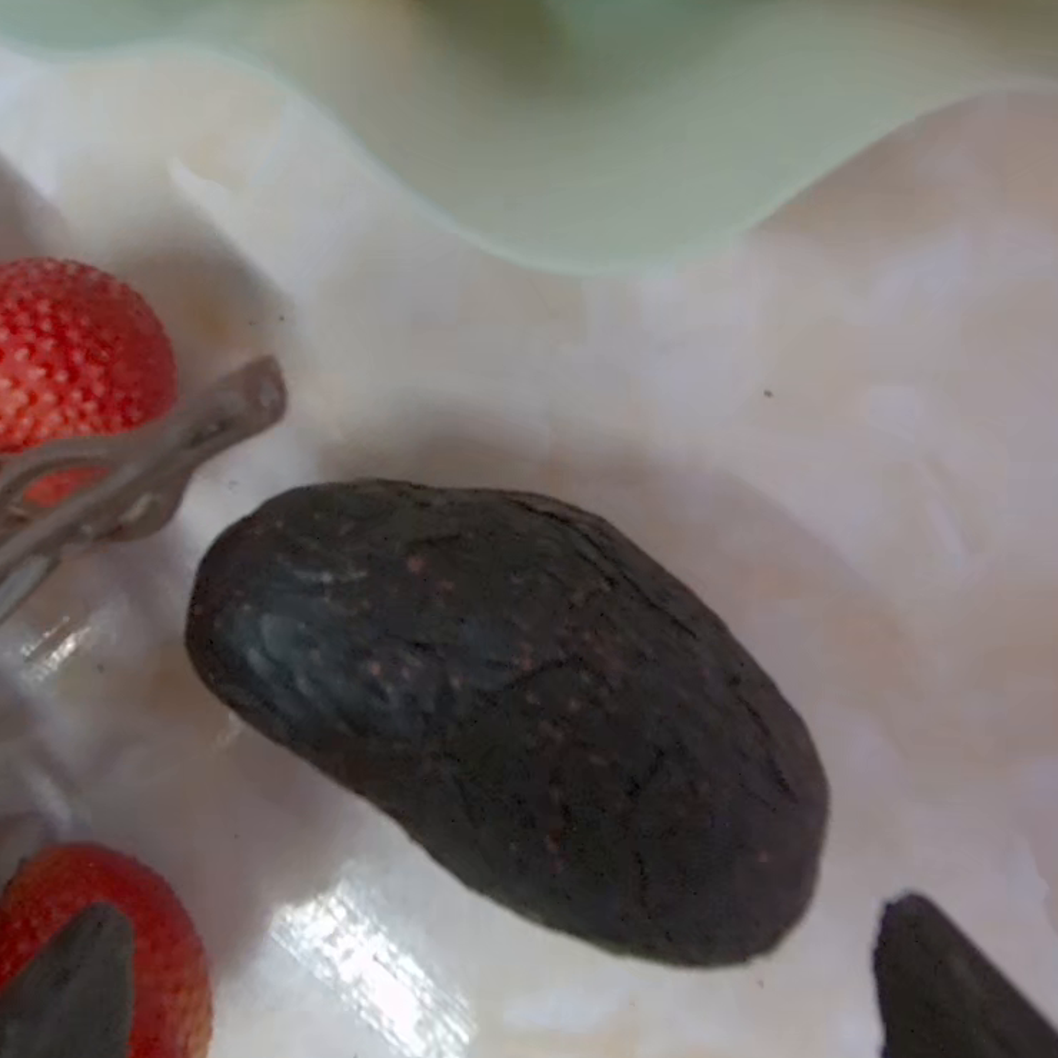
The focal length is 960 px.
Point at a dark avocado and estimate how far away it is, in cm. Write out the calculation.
Location: (506, 722)
Opposite edges: (263, 503), (809, 904)
Size in the image = sqrt((809 - 263)^2 + (904 - 503)^2) = 677 px
Real size: about 8.8 cm
Depth = focal length * real size / size in the image = 960 * 8.8 / 677 = 12.5 cm
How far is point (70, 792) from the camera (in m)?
0.167
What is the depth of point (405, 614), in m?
0.122
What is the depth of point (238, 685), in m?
0.130
